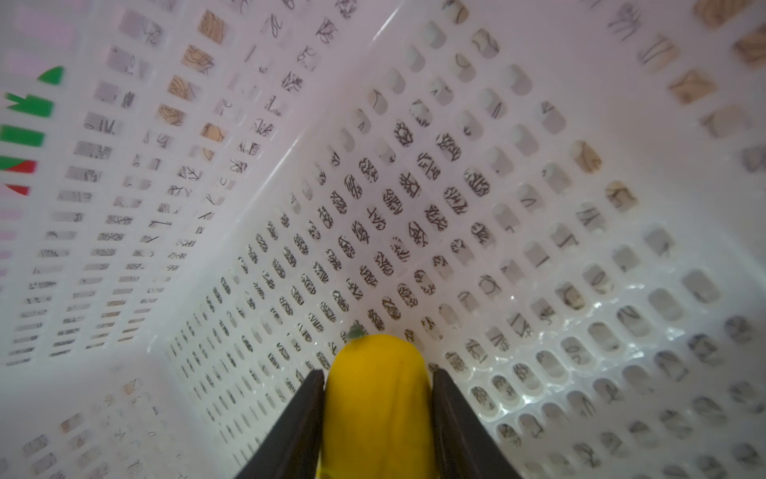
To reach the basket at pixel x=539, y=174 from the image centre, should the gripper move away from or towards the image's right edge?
Towards
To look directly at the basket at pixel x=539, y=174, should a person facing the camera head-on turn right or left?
Left
